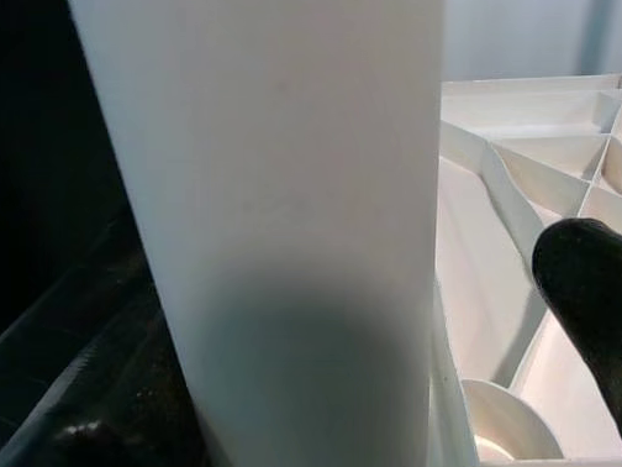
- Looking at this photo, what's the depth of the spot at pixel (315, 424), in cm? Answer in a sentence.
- Along the camera's viewing axis, the spot at pixel (315, 424) is 6.6 cm out.
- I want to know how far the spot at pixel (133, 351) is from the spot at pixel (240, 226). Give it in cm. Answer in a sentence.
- A straight line from the spot at pixel (133, 351) to the spot at pixel (240, 226) would be 2.3 cm long.
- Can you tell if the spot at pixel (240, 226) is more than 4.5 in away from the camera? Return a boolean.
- False
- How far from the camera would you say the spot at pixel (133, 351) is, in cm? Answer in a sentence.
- In this image, the depth of the spot at pixel (133, 351) is roughly 6.5 cm.
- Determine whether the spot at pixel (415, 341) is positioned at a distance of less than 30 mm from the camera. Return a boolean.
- False
